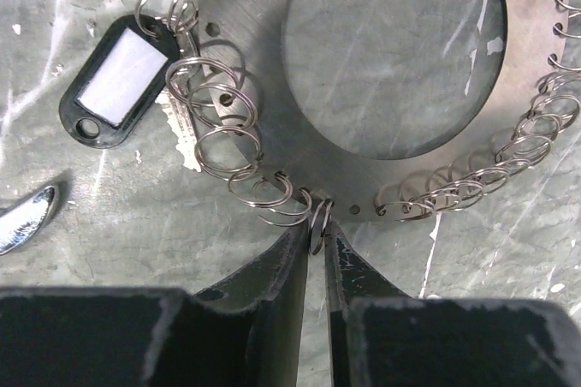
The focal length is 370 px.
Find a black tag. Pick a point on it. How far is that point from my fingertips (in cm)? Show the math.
Where the fingertips would meet: at (315, 227), depth ≈ 14.9 cm
Black tag: at (116, 86), depth ≈ 11.9 cm
Forward = object depth − fingertip depth = 11.9 − 14.9 = -3.0 cm
Right of the fingertips ≈ -6.4 cm
Down from the fingertips ≈ -4.9 cm
Straight-line distance = √(forward² + right² + down²) = √((-3.0)² + (-6.4)² + (-4.9)²) = 8.6 cm
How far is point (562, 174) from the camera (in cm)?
17.7
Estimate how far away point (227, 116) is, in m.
0.132
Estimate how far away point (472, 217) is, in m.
0.175
